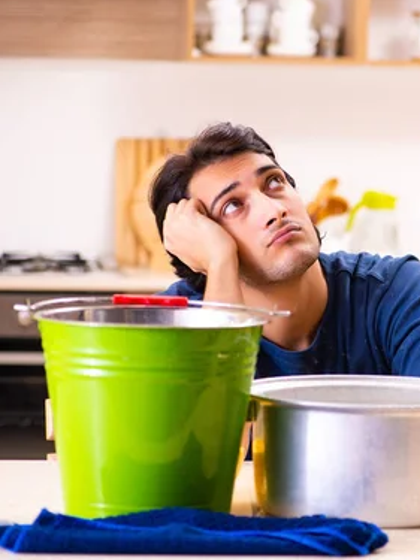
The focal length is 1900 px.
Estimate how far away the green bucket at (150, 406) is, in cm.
229.4
